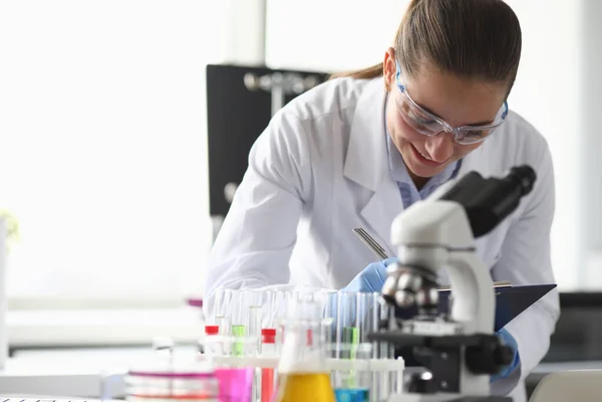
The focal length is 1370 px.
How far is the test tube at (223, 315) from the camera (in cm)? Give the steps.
Endpoints: (226, 288), (220, 335)
Physical size ~ 5.9 cm
Size in the image = sqrt((226 - 220)**2 + (335 - 288)**2) = 47 px
Distance from the camera = focal length * physical size / size in the image = 1370 * 5.9 / 47 = 172.0 cm
